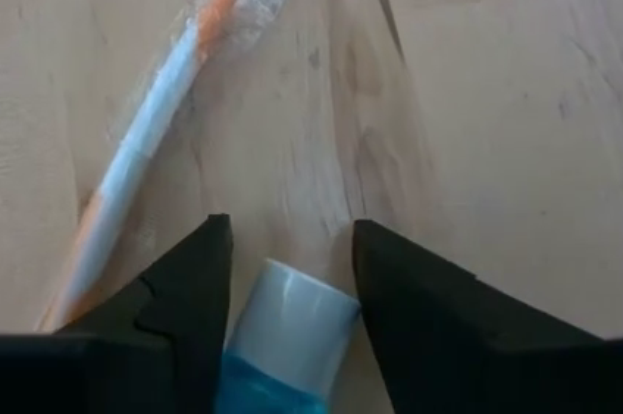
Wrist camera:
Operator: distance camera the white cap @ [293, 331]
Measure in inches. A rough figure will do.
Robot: 4 inches
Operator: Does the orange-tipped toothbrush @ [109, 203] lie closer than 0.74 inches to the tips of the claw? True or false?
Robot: false
